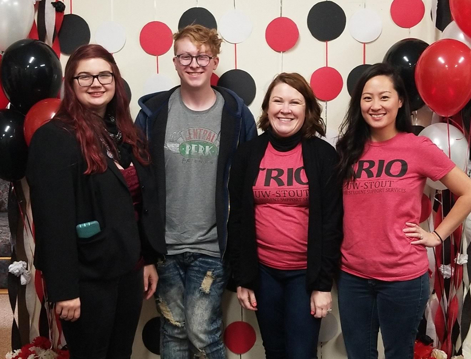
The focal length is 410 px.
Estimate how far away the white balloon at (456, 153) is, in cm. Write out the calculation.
Endpoints: (441, 122), (441, 190)
Real size ≈ 28.9 cm
Apparent size = 190 - 122 = 68 px
Distance = focal length * real size / apparent size = 410 * 28.9 / 68 = 174.2 cm
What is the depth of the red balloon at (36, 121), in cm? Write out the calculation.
Endpoints: (60, 99), (24, 139)
Real size ≈ 22.2 cm
Apparent size = sqrt((60 - 24)^2 + (139 - 99)^2) = 54 px
Distance = focal length * real size / apparent size = 410 * 22.2 / 54 = 168.6 cm
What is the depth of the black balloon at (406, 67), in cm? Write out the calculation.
Endpoints: (416, 38), (411, 112)
Real size ≈ 31.7 cm
Apparent size = sqrt((416 - 411)^2 + (112 - 38)^2) = 74 px
Distance = focal length * real size / apparent size = 410 * 31.7 / 74 = 175.6 cm
